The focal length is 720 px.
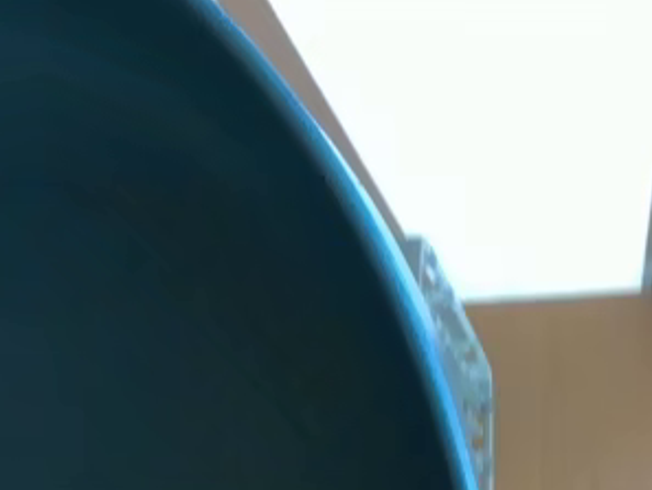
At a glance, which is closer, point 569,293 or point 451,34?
point 451,34

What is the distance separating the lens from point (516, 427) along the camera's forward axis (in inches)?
44.03

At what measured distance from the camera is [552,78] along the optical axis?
28.48 inches

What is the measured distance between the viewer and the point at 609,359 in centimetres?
112.1

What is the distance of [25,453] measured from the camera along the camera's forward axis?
0.444ft

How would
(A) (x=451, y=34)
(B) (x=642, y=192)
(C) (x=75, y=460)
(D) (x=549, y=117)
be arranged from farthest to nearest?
(B) (x=642, y=192) → (D) (x=549, y=117) → (A) (x=451, y=34) → (C) (x=75, y=460)

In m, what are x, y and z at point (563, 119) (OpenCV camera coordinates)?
(0.267, -0.143, 0.781)

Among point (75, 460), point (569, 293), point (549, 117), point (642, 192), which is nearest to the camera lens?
point (75, 460)

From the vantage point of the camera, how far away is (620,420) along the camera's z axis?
1.07m

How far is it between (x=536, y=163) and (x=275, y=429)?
80.7 cm

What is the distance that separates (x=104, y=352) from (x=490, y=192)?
0.86m

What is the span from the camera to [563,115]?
773mm

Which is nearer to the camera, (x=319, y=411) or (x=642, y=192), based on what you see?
(x=319, y=411)

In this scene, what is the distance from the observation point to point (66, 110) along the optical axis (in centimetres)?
12.3

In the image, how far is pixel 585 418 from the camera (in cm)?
109.0

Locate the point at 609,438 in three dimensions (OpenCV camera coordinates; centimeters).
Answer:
(45.0, 30.9, 106.3)

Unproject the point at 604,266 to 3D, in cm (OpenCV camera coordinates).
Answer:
(45.6, 3.4, 111.2)

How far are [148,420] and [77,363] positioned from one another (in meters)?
0.02

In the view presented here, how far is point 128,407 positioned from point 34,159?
0.142ft

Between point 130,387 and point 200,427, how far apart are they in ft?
0.05

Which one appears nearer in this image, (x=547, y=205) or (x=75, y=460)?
(x=75, y=460)

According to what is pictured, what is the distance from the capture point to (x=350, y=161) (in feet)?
2.81

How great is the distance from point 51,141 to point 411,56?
633 mm
